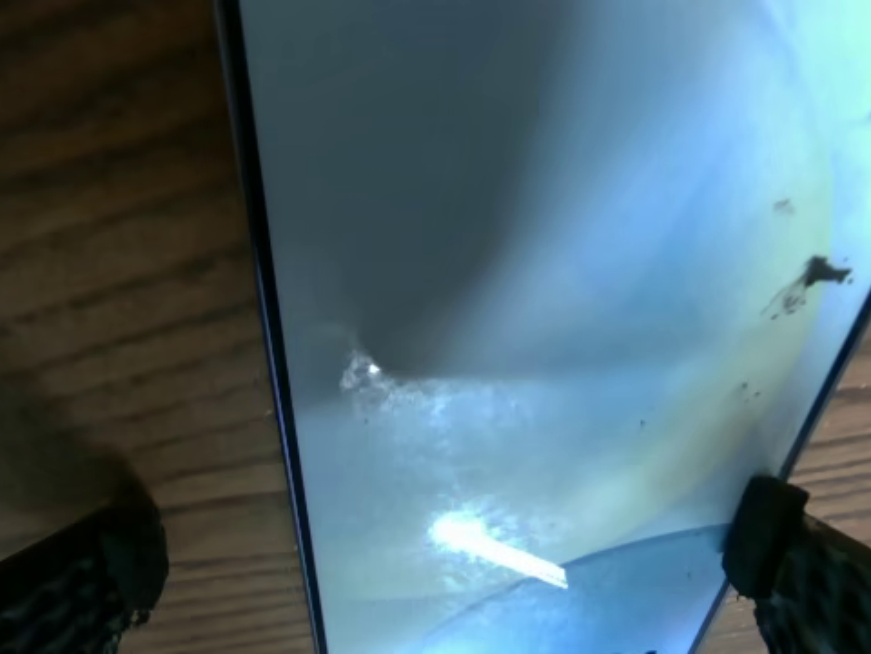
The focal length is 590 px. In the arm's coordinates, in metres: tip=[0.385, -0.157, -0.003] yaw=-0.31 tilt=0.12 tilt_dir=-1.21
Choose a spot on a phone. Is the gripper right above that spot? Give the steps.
Phone: at (590, 193)
Spot straight below the gripper: (417, 528)
Offset right in the image ≈ 0.021 m
Offset up in the image ≈ 0.056 m
Image right, in the arm's axes = (cos(yaw), sin(yaw)) = (cos(-0.31), sin(-0.31)) = (0.952, -0.305)
Image up, in the arm's axes = (-sin(yaw), cos(yaw)) = (0.305, 0.952)
Move = offset right · image right + offset up · image up = 0.021 · (0.952, -0.305) + 0.056 · (0.305, 0.952) = (0.037, 0.047) m
New position = tip + move = (0.385, -0.157) + (0.037, 0.047) = (0.422, -0.110) m
Length of the move = √(0.037² + 0.047²) = 0.060 m
Lined up (within 0.02 m)? 0.060 ≥ 0.02, so no
